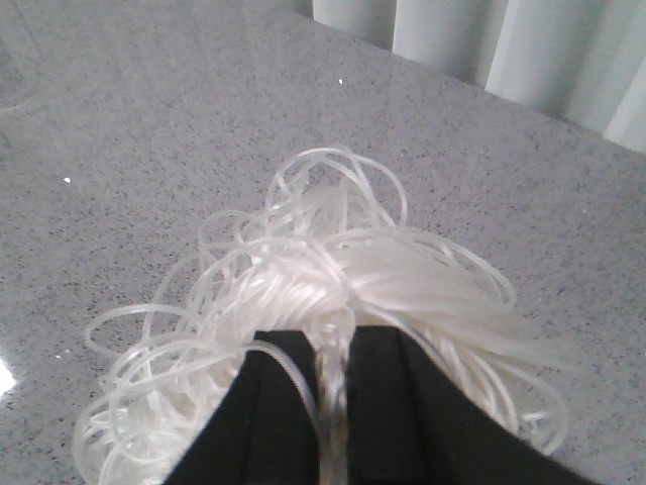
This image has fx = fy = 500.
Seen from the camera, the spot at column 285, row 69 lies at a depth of 58.4 centimetres.
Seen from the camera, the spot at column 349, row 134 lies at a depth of 50.2 centimetres.
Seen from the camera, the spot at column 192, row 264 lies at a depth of 40.6 centimetres.
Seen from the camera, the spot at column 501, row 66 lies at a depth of 51.5 centimetres.
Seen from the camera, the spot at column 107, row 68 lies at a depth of 60.0 centimetres.
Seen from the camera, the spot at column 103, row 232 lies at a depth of 43.2 centimetres.
